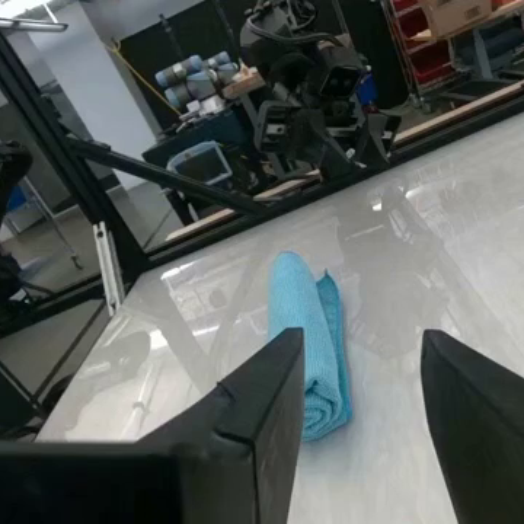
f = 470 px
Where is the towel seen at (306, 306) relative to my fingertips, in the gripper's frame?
Left 22 mm / down 102 mm / forward 233 mm

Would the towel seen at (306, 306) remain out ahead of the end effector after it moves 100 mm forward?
Yes

